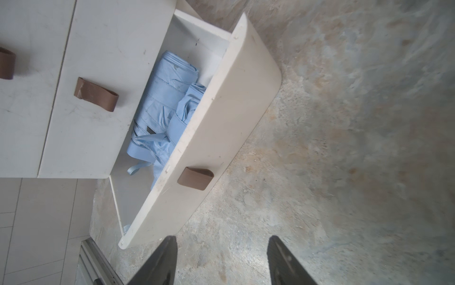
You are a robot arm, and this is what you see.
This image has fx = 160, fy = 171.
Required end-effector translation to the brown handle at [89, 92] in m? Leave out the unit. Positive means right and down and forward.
(-0.147, -0.063, 0.119)
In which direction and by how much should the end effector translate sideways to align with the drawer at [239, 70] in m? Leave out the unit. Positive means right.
0.013
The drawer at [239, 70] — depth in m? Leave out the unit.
0.127
